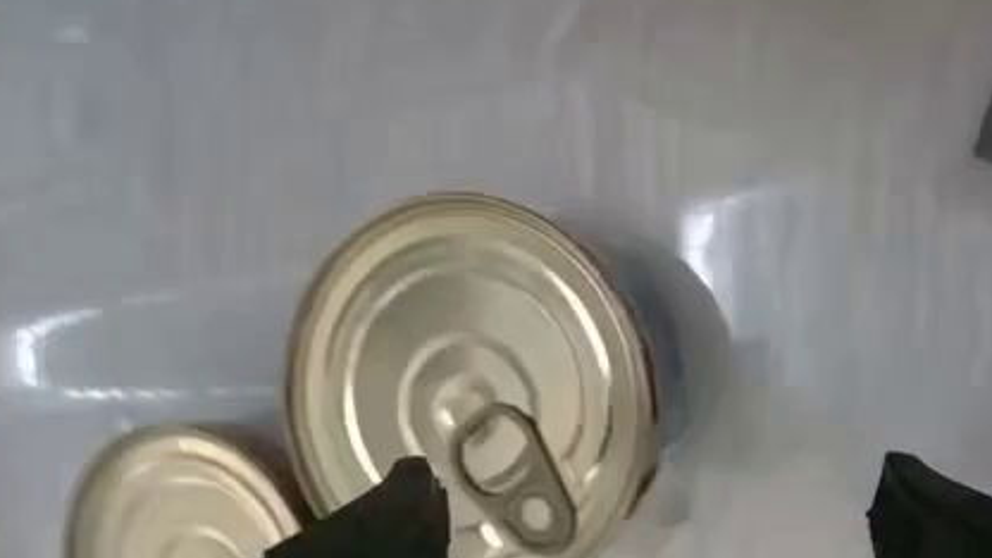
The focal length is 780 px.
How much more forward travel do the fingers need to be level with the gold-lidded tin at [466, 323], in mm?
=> 59
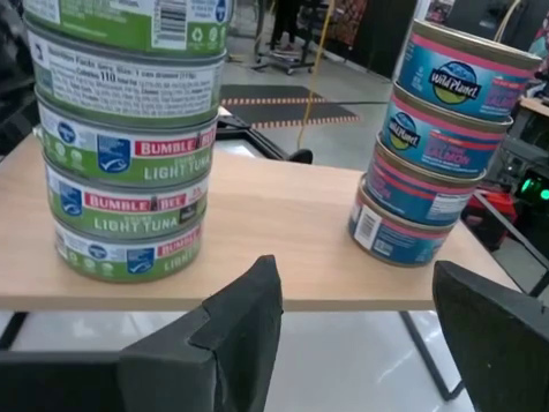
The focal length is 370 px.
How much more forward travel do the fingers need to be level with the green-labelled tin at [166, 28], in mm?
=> 59
